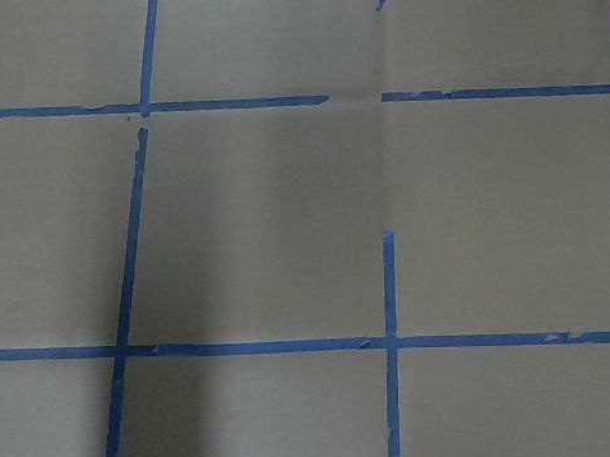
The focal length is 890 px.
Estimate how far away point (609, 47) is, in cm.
89.6
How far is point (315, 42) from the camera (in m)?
0.911
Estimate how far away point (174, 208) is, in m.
0.848
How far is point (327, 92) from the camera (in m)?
0.894
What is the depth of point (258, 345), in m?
0.793
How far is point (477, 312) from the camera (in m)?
0.794
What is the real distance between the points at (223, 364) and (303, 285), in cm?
9.7
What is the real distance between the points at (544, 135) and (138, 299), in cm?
41.0
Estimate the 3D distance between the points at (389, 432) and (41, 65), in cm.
50.7
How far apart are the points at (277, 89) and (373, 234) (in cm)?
18.0
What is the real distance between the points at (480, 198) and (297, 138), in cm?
18.5
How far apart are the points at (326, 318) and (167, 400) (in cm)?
15.3
